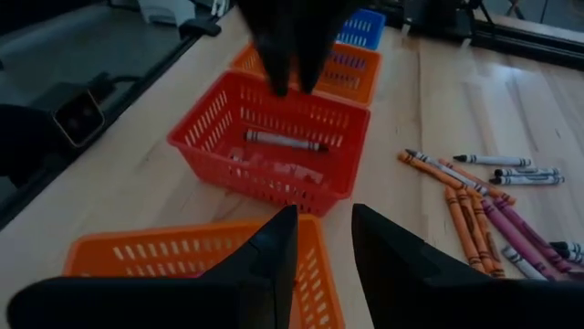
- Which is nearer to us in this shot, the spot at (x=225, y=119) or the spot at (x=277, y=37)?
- The spot at (x=277, y=37).
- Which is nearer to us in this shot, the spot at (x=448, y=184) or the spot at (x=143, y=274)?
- The spot at (x=143, y=274).
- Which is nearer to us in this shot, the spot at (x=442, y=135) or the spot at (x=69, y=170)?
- The spot at (x=69, y=170).
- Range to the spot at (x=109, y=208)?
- About 24.9 centimetres.
